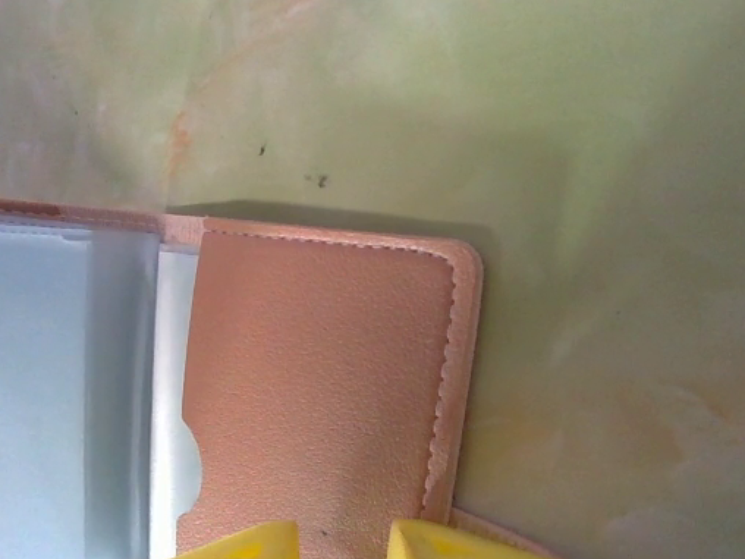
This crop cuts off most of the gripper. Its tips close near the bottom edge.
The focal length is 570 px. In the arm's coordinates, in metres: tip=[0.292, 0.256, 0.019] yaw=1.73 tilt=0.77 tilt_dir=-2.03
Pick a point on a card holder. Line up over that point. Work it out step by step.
Card holder: at (320, 379)
Where the gripper would land: (366, 535)
Offset right in the image: about -0.009 m
Offset up in the image: about 0.026 m
Image right, in the arm's axes = (cos(yaw), sin(yaw)) = (cos(1.73), sin(1.73)) = (-0.159, 0.987)
Image up, in the arm's axes = (-sin(yaw), cos(yaw)) = (-0.987, -0.159)
Move = offset right * image right + offset up * image up = -0.009 * (-0.159, 0.987) + 0.026 * (-0.987, -0.159) = (-0.024, -0.013) m
Target = tip + move = (0.292, 0.256) + (-0.024, -0.013) = (0.268, 0.243) m
Length of the move = sqrt((-0.024)^2 + (-0.013)^2) = 0.027 m
Lined up to begin with (within 0.02 m)? 0.027 >= 0.02, so no
